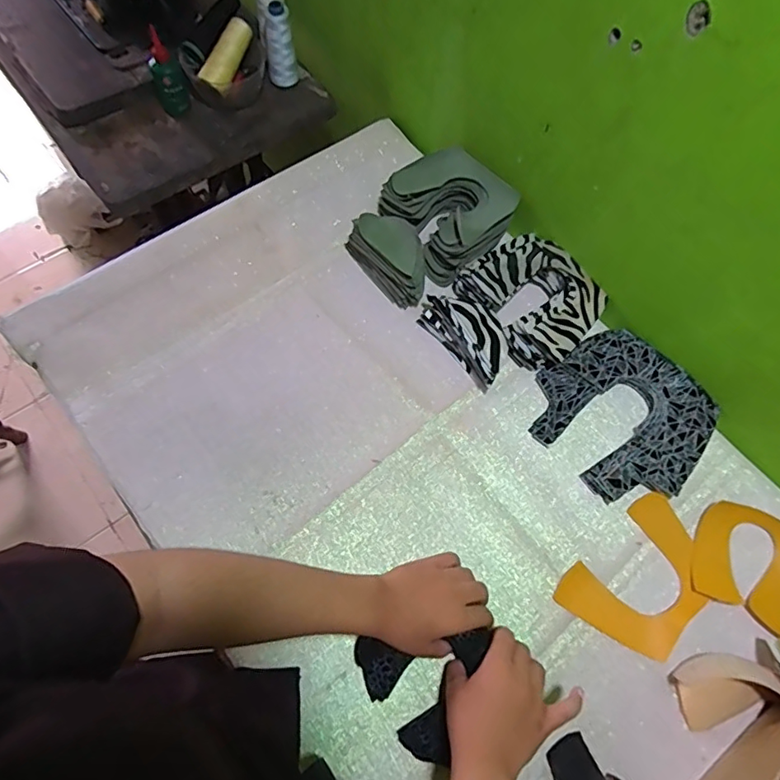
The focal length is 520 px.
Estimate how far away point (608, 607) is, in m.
0.56
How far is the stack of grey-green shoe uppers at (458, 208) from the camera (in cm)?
70.8
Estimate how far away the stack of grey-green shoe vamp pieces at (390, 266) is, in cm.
67.3
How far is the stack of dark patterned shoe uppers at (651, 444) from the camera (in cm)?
62.2
